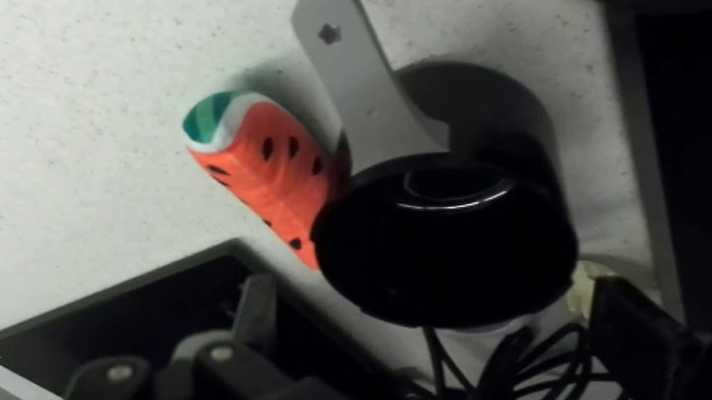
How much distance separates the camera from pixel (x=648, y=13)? ~24.6 centimeters
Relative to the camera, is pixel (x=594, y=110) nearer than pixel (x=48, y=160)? yes
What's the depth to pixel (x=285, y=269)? ~41.4 centimeters
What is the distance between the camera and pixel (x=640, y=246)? ~35.9 centimeters
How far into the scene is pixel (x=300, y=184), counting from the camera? ~29.0 centimeters
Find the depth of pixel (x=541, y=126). ~27.2 centimeters
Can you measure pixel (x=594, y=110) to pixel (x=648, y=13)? ~5.7 centimeters
